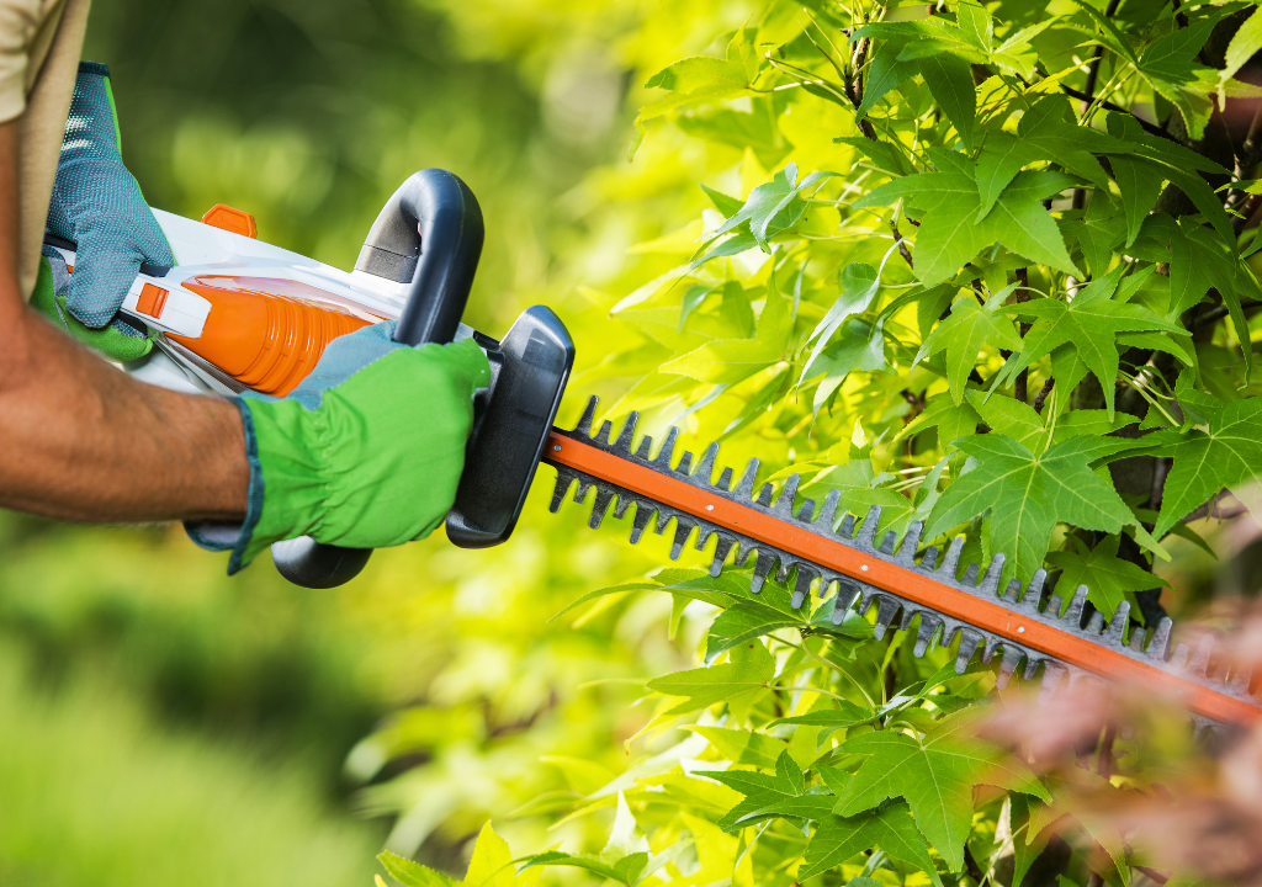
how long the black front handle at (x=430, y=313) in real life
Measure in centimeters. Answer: 24.0 centimeters.
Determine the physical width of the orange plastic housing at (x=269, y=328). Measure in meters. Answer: 0.067 meters.
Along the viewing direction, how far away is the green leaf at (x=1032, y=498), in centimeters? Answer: 57.5 centimeters.
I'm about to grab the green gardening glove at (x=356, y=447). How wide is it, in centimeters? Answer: 10.1 centimeters.
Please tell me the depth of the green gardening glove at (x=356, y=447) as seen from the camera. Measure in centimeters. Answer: 55.7 centimeters.
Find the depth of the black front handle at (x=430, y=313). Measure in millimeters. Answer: 602 millimeters.
